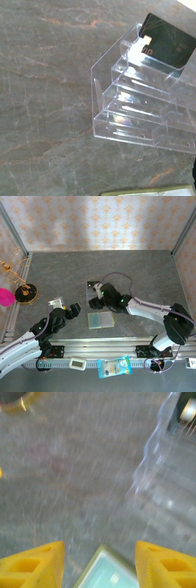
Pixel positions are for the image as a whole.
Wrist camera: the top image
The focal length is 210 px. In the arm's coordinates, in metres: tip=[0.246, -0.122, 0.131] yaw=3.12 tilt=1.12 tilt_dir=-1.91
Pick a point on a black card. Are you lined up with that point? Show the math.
Black card: at (169, 46)
Going straight down, the gripper lands at: (16, 194)
Error right in the picture ≈ 0.127 m
Error up in the picture ≈ 0.159 m
Picture right, in the arm's axes = (cos(yaw), sin(yaw)) = (cos(3.12), sin(3.12)) = (-1.000, 0.022)
Picture up, in the arm's axes = (-sin(yaw), cos(yaw)) = (-0.022, -1.000)
Move = error right × picture right + error up × picture up = 0.127 × (-1.000, 0.022) + 0.159 × (-0.022, -1.000) = (-0.130, -0.156) m
Goal = tip + move = (0.246, -0.122) + (-0.130, -0.156) = (0.116, -0.278) m
Distance to move = √((-0.130)² + (-0.156)²) = 0.203 m
Lined up (within 0.02 m)? 0.203 ≥ 0.02, so no
